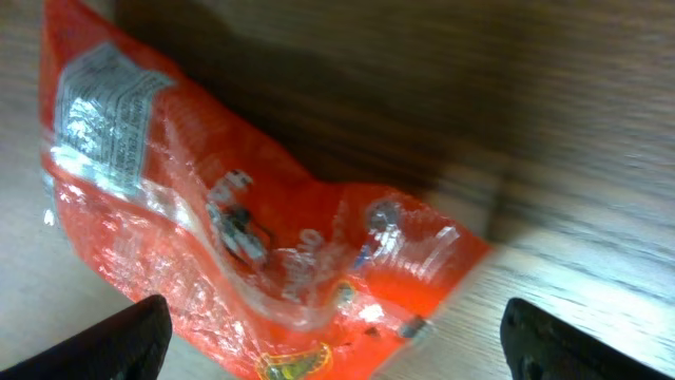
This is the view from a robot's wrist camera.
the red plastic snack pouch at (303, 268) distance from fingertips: 16mm
